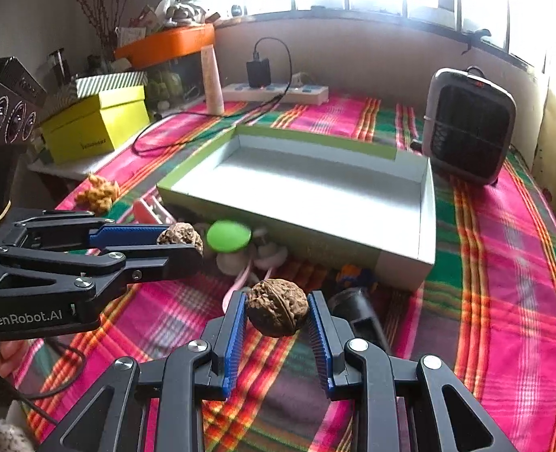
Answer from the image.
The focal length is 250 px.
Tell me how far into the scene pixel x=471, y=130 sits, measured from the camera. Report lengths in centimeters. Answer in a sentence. The camera is separated from pixel x=471, y=130 by 20.6 centimeters.
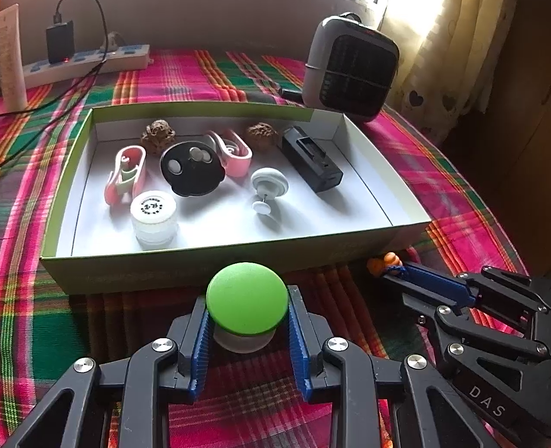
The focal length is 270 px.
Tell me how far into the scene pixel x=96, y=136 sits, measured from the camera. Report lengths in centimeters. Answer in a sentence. The camera is separated from pixel x=96, y=136 by 18.0 centimeters.
